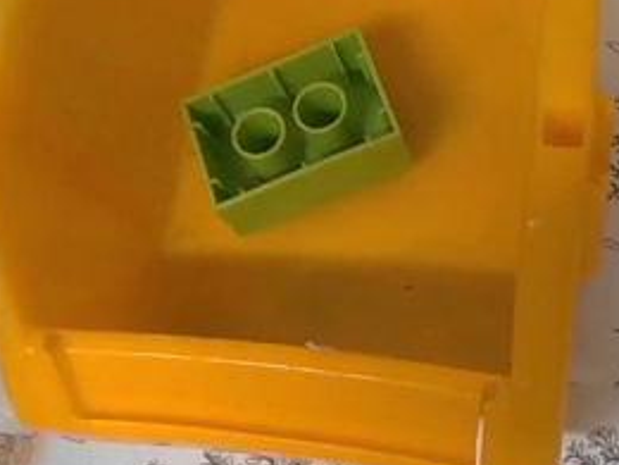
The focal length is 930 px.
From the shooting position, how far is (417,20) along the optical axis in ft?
0.829

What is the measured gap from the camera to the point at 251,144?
0.764 ft

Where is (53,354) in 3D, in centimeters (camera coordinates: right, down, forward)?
(-5.2, 2.5, 19.7)

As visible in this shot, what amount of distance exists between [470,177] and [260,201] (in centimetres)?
5.3

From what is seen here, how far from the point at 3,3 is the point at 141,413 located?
0.285 feet

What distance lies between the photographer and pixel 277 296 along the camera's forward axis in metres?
0.237

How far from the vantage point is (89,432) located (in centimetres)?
20.7

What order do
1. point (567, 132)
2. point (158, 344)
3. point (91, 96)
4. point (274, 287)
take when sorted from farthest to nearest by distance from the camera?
point (274, 287), point (91, 96), point (158, 344), point (567, 132)

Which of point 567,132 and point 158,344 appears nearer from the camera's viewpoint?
point 567,132

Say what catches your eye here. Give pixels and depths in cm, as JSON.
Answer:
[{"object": "lone green lego", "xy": [298, 127], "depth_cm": 23.1}, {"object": "orange-yellow rectangular plastic bin", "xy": [282, 389], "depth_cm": 18.6}]

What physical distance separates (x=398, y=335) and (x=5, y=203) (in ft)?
0.305

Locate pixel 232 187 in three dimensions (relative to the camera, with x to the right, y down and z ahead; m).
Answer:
(-0.018, -0.011, 0.233)

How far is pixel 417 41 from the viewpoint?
0.250 meters

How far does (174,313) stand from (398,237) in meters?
0.061

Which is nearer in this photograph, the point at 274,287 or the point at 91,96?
the point at 91,96

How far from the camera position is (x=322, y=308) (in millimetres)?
233

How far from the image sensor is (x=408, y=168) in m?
0.238

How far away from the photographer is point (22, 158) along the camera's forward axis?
0.196 meters
